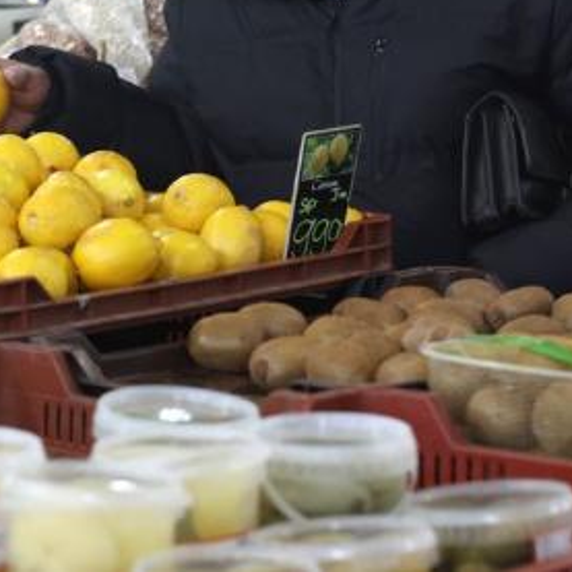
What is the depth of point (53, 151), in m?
3.260
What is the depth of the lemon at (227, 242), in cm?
293.6
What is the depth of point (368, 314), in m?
2.768
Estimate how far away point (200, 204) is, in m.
3.059
